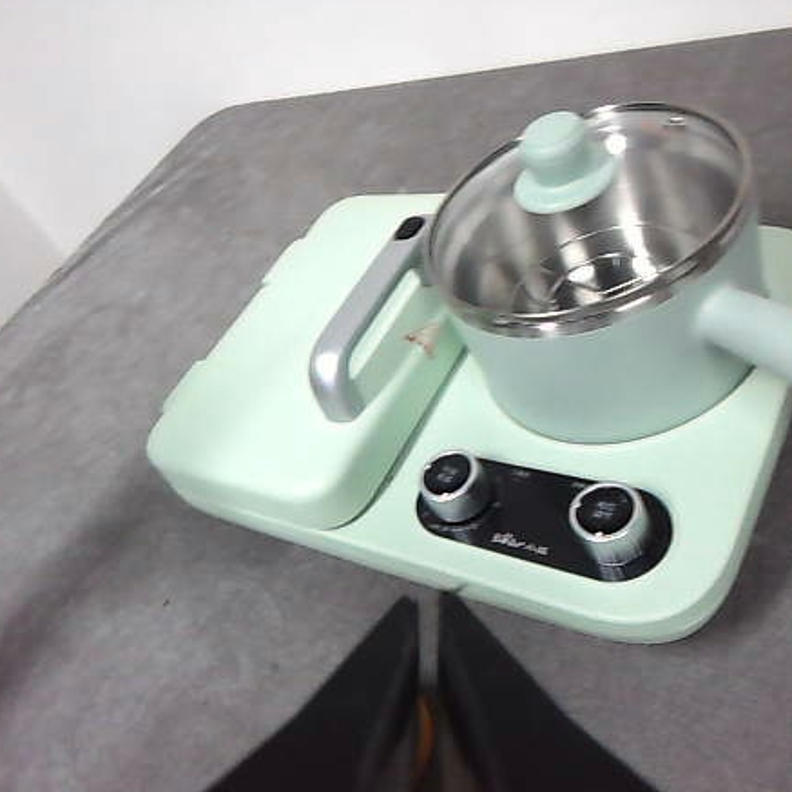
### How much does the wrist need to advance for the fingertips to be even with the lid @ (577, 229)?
28.6 centimeters

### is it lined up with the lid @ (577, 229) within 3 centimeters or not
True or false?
false

